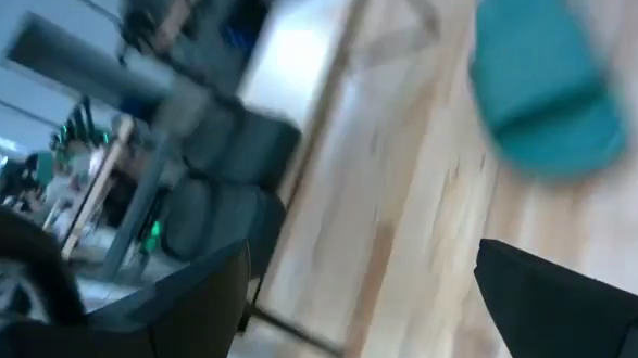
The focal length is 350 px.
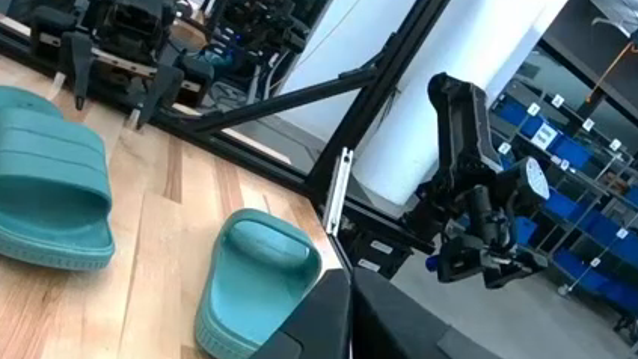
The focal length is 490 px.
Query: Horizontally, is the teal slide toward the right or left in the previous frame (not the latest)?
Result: right
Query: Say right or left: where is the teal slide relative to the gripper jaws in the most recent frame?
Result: left
